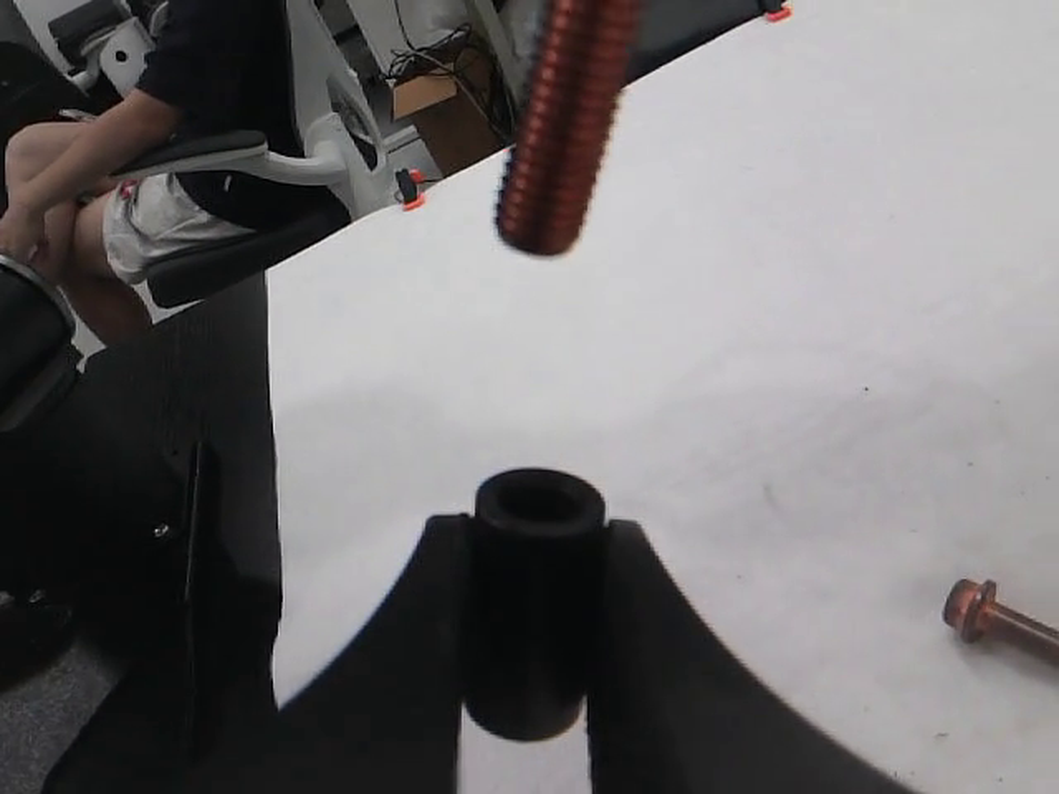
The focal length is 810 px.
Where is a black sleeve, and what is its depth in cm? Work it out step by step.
Position in the image: (533, 621)
Endpoints: (522, 742), (541, 468)
Size in the image = √((541 - 522)² + (742 - 468)²) = 275 px
Real size ≈ 3.7 cm
Depth = focal length · real size / size in the image = 810 · 3.7 / 275 = 10.9 cm
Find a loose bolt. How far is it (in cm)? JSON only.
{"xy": [993, 617], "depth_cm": 23.8}
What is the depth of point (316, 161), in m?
1.459
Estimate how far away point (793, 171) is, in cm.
47.1
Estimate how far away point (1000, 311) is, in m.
0.335
